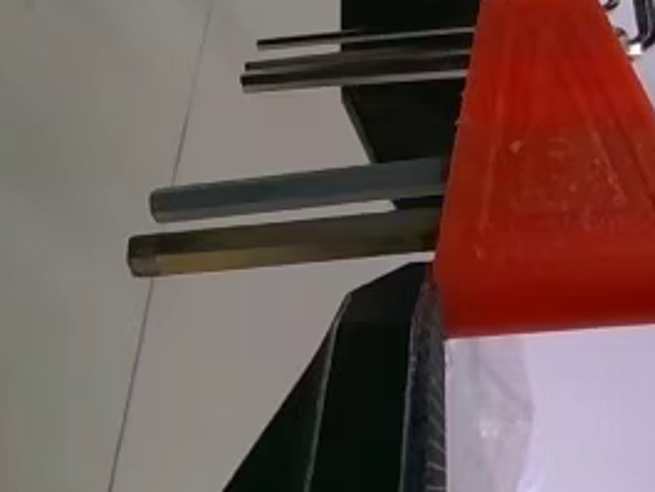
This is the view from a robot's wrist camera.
Who is nearer to the camera, the spot at pixel [221, 189] or the spot at pixel [485, 218]?
the spot at pixel [485, 218]

depth from camera for the holder at pixel [577, 181]
10.2 cm

Give the depth of the spot at pixel [517, 260] relative to the camera.
9.6 cm

Give the depth of the spot at pixel [367, 446] relative to the camera.
6.8 cm

